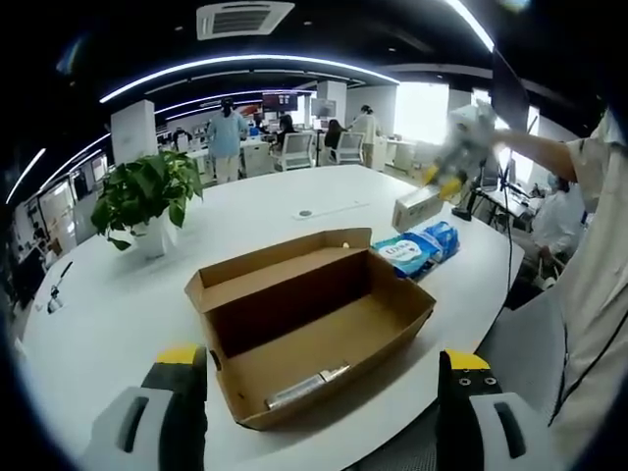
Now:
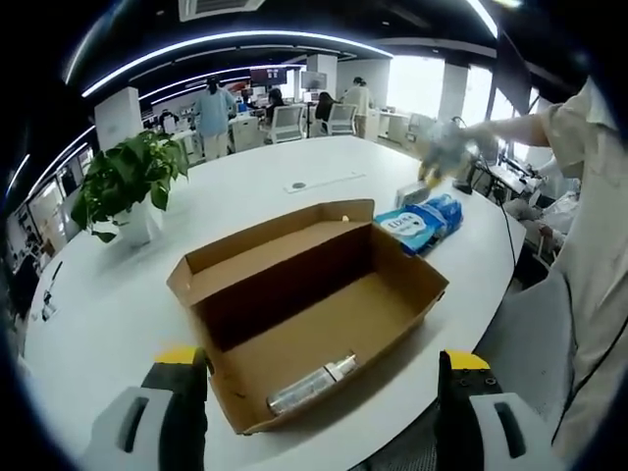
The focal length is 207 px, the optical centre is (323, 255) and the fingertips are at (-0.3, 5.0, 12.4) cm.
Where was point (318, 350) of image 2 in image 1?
[315, 360]
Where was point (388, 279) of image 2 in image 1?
[382, 299]
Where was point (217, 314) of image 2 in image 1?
[225, 325]
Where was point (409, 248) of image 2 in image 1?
[403, 272]
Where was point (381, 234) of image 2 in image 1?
[376, 259]
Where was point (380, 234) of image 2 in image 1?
[375, 259]
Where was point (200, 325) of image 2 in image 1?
[211, 331]
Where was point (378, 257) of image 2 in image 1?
[373, 280]
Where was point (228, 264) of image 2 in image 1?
[238, 281]
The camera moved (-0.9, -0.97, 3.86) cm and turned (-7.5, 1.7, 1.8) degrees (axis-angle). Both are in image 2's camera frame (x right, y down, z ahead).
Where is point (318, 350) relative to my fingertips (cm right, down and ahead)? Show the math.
Same point in image 1: (315, 360)
Lens distortion: too large to triangulate
Depth ≈ 25.8 cm
Right of the camera ≈ -0.7 cm
Down from the camera ≈ 12.8 cm
Offset = (right, down, depth) − fingertips = (-0.7, 12.8, 25.8) − (-0.3, 5.0, 12.4) = (-0.4, 7.8, 13.4) cm
Between the fingers? no
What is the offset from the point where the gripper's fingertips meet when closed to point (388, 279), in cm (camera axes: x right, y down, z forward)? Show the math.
Same point in image 1: (382, 299)
Lens distortion: too large to triangulate
Depth ≈ 33.5 cm
Right of the camera ≈ 10.8 cm
Down from the camera ≈ 3.9 cm
Offset = (right, down, depth) − fingertips = (10.8, 3.9, 33.5) − (-0.3, 5.0, 12.4) = (11.1, -1.1, 21.1) cm
Between the fingers? no
